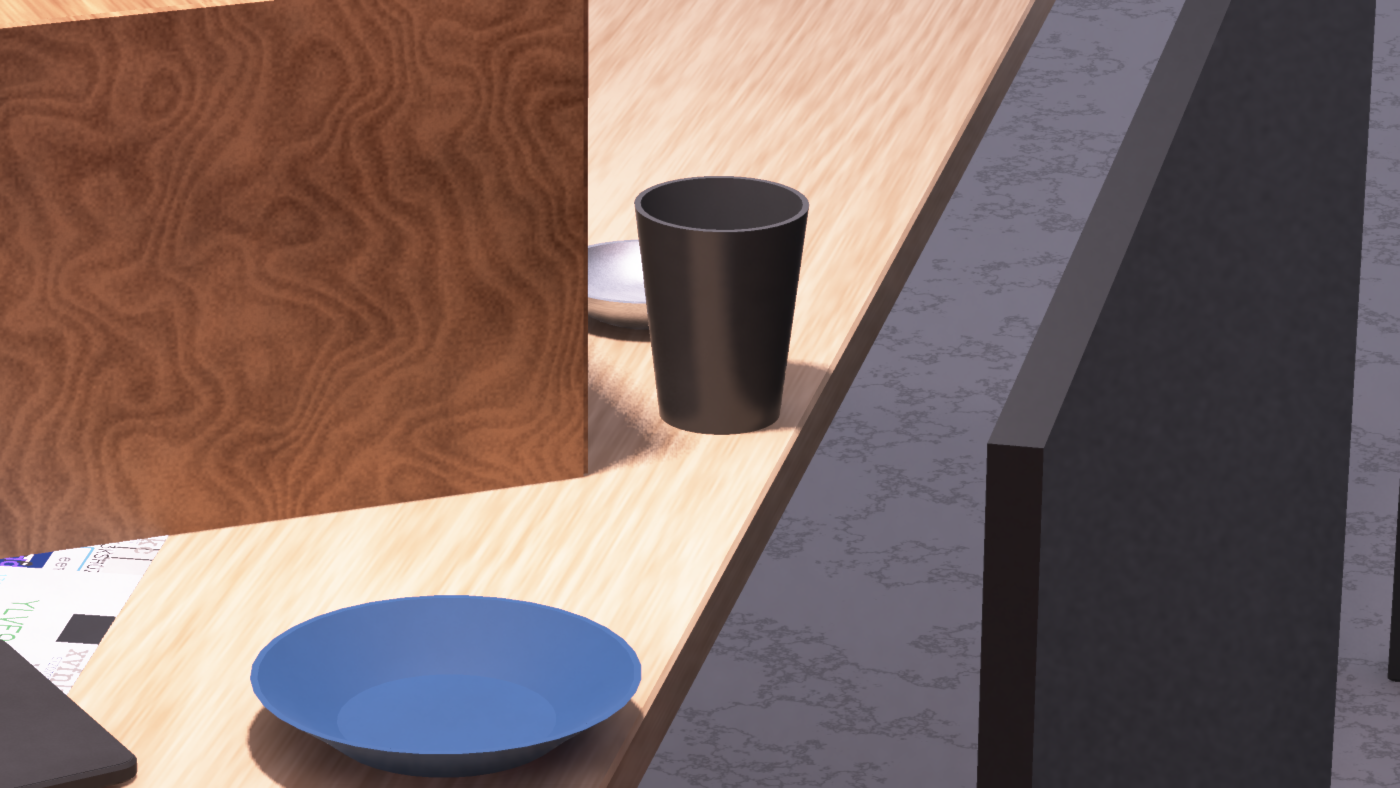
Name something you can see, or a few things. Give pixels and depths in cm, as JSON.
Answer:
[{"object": "plate", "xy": [446, 681], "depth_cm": 209.8}]

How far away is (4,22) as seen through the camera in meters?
2.153

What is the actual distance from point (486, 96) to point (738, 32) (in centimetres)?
74.8

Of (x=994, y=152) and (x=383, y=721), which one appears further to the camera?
(x=994, y=152)

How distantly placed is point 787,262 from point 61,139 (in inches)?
14.20

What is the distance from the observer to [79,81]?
7.100 ft

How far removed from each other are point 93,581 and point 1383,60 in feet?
11.409

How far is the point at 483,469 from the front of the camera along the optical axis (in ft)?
7.545

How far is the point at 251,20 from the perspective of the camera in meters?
2.185

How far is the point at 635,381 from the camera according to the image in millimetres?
2436

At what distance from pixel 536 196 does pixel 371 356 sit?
0.101m

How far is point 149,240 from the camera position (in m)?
2.201

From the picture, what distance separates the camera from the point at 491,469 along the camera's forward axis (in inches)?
90.60

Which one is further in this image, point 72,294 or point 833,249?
point 833,249

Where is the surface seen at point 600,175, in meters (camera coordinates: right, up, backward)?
(-0.053, 0.116, -2.726)

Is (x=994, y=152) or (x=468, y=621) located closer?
(x=468, y=621)

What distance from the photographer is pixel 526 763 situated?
203.3cm

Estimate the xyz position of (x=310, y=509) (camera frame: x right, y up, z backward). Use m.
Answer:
(-0.173, -0.051, -2.273)
